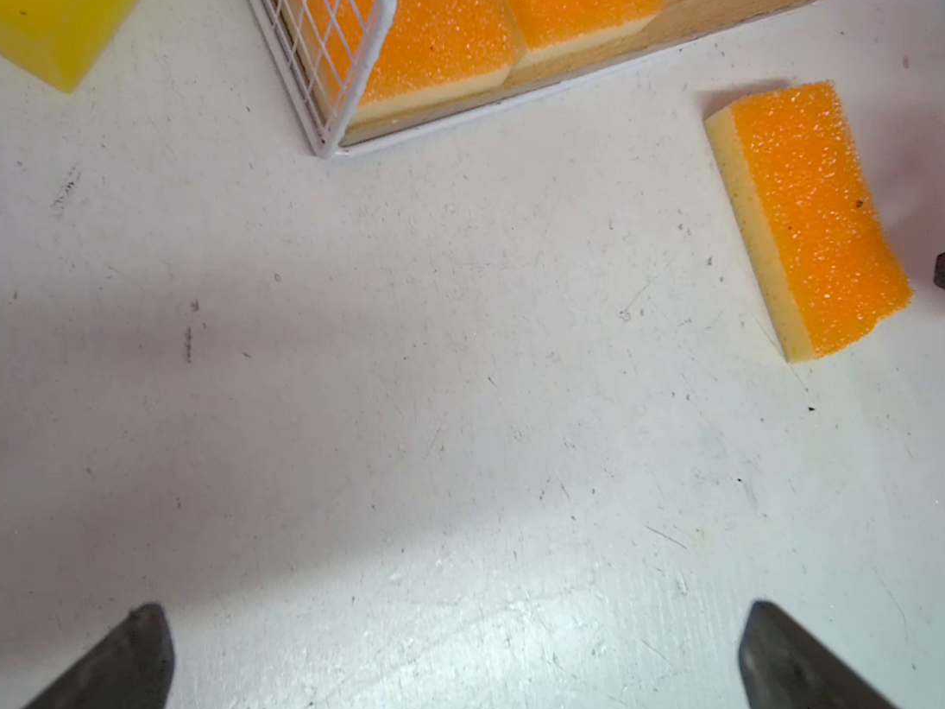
Is a rightward sweep from the image centre the one that risks meeting the orange rectangular foam sponge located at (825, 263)?
=> yes
If someone blew on the orange rectangular foam sponge from the side facing the middle of the photo, which way would it drift in the image, right or left?
=> right
